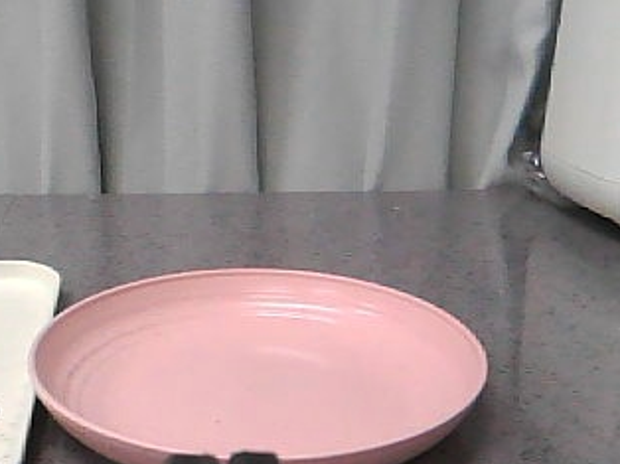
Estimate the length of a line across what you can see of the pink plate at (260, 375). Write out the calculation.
Real size ≈ 19.0 cm
Endpoints: (32, 355), (481, 395)
Apparent size = √((481 - 32)² + (395 - 355)²) = 451 px
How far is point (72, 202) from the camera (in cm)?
77.8
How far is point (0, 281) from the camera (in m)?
0.569
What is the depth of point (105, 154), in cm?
80.0
